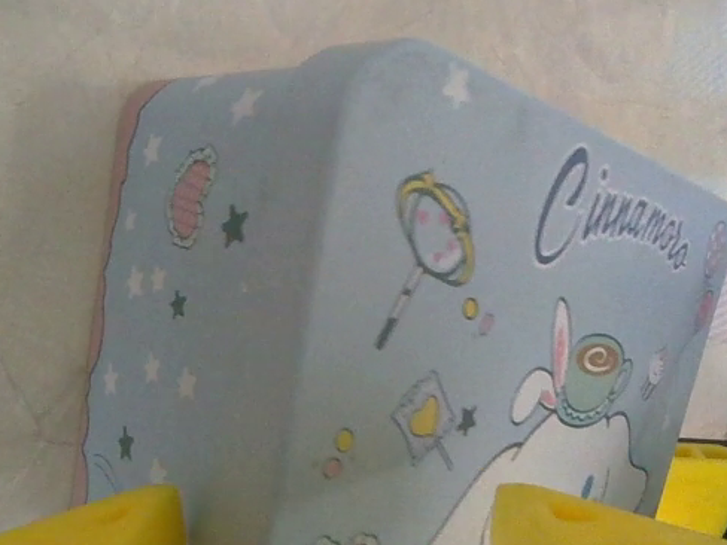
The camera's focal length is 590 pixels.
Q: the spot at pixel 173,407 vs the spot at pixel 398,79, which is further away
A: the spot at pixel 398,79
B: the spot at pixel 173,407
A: B
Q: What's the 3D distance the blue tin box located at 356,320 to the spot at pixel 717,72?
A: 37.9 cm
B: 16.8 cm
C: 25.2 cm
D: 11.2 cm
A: A
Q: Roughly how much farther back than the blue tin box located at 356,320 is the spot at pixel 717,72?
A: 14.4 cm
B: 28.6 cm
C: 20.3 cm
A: B
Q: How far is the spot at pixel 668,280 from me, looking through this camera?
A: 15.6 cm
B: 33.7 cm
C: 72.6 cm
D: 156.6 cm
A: A
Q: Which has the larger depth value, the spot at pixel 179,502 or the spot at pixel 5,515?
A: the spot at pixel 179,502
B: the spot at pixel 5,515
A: B
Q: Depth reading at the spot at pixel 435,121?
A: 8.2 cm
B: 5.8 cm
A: A
